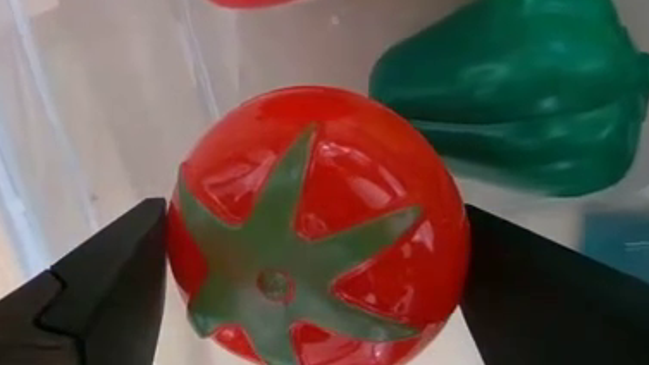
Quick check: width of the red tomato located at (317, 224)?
Around 49 mm, I'd say.
